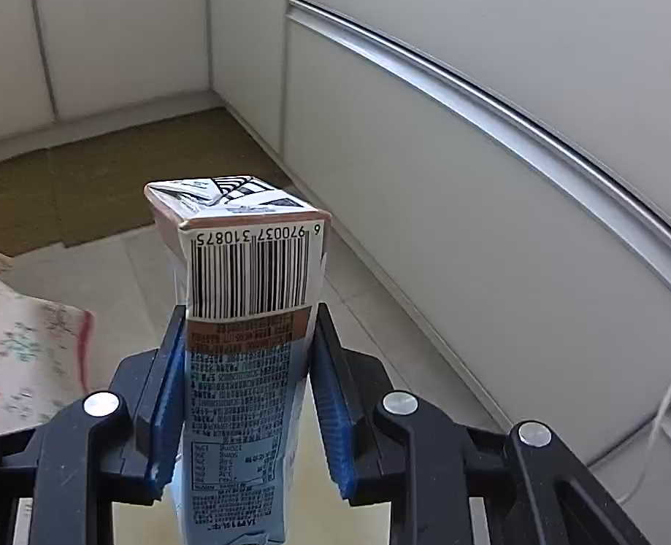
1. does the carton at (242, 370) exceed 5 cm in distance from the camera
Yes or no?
Yes
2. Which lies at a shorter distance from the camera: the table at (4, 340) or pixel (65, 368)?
The table at (4, 340)
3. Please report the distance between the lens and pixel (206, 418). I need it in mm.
98 mm
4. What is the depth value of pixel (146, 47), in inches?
34.5 in
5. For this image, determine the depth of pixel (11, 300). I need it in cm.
34.5 cm
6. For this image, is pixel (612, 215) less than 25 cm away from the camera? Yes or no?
No
